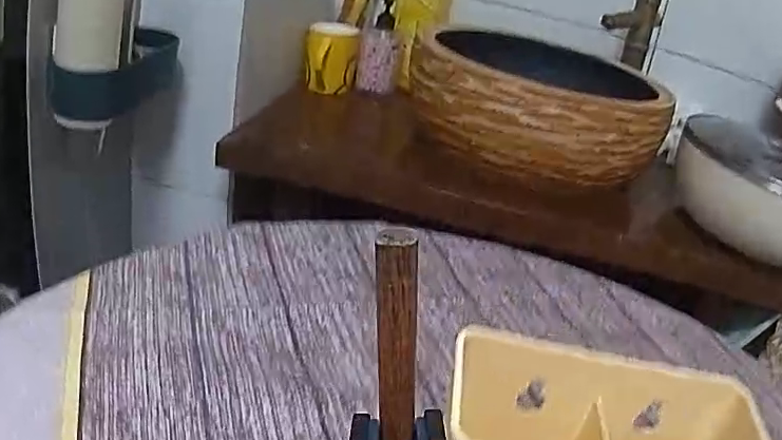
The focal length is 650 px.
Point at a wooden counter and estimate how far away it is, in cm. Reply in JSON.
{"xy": [351, 159], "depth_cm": 81.1}
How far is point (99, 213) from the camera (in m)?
0.854
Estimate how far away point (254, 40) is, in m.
0.832
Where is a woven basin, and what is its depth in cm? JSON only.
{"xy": [539, 108], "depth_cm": 73.0}
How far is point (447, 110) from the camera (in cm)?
80.0
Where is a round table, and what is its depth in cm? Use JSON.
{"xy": [225, 382], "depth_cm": 42.4}
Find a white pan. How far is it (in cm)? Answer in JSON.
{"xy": [766, 190], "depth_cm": 68.7}
